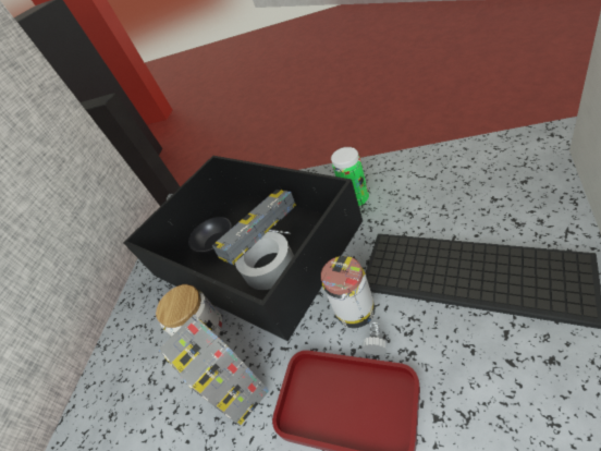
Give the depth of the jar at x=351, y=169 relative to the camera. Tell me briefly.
Seen from the camera, the jar at x=351, y=169 lies at a depth of 77 centimetres.

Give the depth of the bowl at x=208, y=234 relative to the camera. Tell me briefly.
Seen from the camera, the bowl at x=208, y=234 lies at a depth of 92 centimetres.

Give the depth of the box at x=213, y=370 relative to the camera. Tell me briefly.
Seen from the camera, the box at x=213, y=370 lies at a depth of 51 centimetres.

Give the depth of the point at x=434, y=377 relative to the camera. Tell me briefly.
Seen from the camera, the point at x=434, y=377 lies at a depth of 56 centimetres.

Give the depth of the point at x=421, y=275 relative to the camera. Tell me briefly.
Seen from the camera, the point at x=421, y=275 lies at a depth of 66 centimetres.

